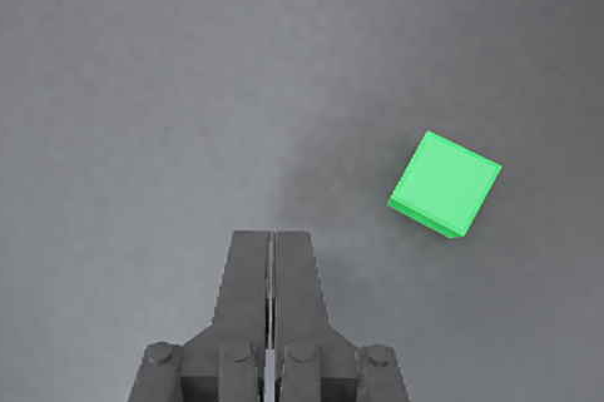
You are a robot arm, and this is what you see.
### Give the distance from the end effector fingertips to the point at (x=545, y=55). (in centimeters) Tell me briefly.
Around 10.9 centimetres to the point at (x=545, y=55).

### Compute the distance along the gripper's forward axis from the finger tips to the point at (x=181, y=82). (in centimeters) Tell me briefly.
Roughly 5.9 centimetres.

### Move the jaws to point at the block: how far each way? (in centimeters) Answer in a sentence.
Move the gripper 4.8 centimetres right and 2.1 centimetres up.

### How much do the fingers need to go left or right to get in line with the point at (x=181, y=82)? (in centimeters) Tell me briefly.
Should be 3.3 centimetres left.

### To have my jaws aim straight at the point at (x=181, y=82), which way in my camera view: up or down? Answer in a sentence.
I'd say up.

